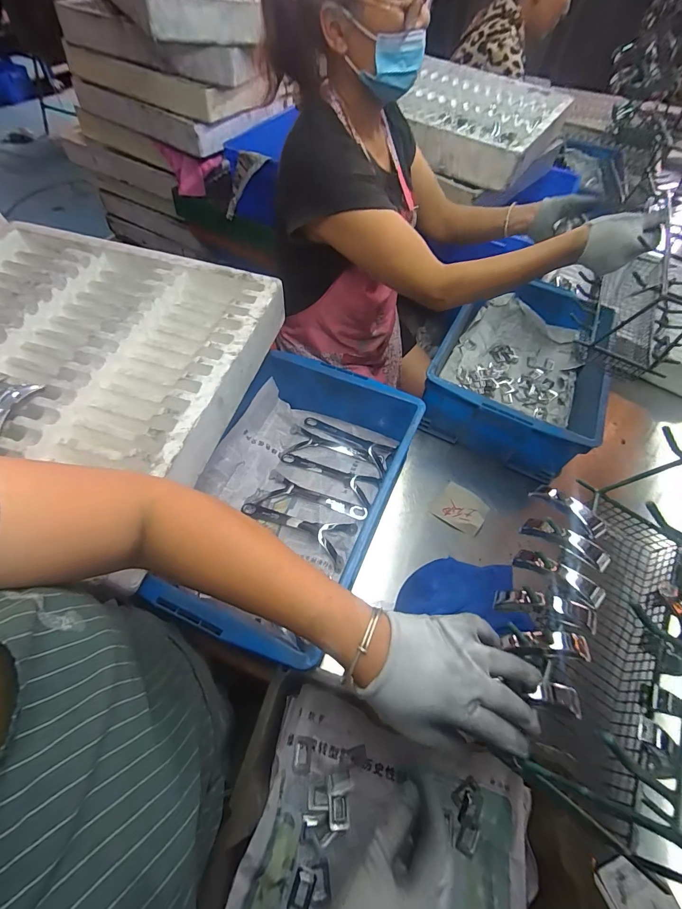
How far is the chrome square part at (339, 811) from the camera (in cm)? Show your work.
Edges: (339, 795), (339, 832)
True span ≈ 5.0 cm
Span in the image = 832 - 795 = 37 px
Focal length ≈ 370 px
Distance from the camera = focal length * true span / span in the image = 370 * 5.0 / 37 = 50.0 cm
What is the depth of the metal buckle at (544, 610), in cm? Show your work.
Edges: (496, 594), (596, 622)
True span ≈ 10.5 cm
Span in the image = sqrt((596 - 496)^2 + (622 - 594)^2) = 104 px
Distance from the camera = focal length * true span / span in the image = 370 * 10.5 / 104 = 37.4 cm
